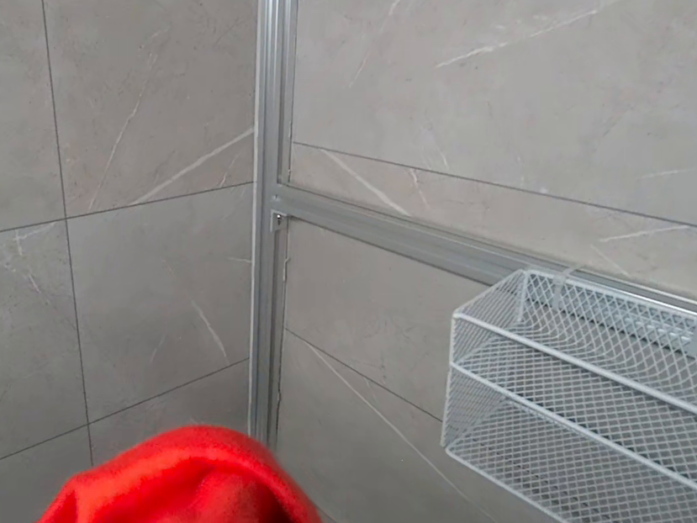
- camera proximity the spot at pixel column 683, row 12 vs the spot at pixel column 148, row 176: The spot at pixel column 683, row 12
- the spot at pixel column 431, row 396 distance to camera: 670 millimeters
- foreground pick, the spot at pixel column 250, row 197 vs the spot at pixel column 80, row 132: The spot at pixel column 80, row 132
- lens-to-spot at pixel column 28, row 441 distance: 591 millimeters
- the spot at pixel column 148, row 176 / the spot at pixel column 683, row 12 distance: 483 millimeters
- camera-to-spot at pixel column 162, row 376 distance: 718 millimeters
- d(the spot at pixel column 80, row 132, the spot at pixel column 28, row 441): 343 millimeters
